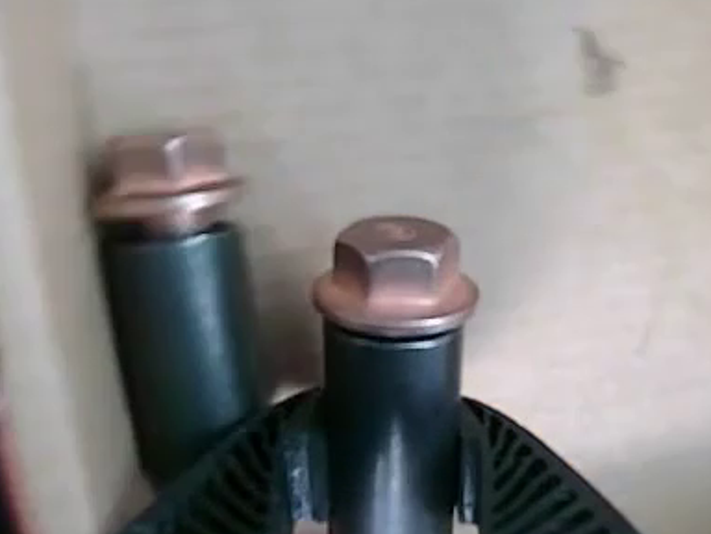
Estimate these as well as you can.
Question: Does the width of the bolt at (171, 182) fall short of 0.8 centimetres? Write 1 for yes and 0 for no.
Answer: 0

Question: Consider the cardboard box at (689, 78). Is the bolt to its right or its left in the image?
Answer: left

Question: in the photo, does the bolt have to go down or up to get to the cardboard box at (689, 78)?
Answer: up

